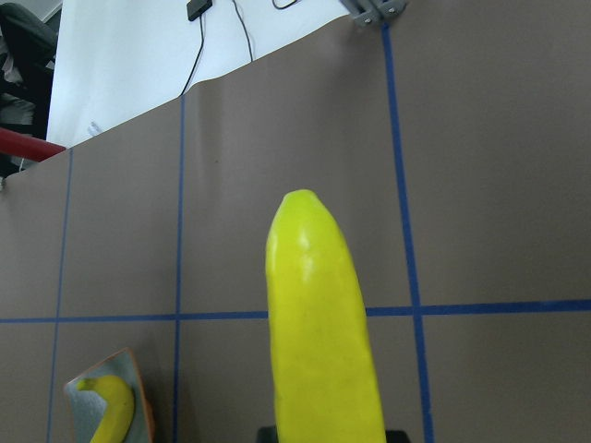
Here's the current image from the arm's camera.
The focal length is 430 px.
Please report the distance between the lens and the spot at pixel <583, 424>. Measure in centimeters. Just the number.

36.5

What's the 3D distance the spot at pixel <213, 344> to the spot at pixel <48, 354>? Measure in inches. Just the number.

20.3

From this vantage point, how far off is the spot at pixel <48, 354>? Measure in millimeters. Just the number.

923

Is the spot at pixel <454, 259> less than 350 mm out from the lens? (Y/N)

N

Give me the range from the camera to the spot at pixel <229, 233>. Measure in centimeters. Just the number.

65.5

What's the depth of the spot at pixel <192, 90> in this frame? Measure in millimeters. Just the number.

767

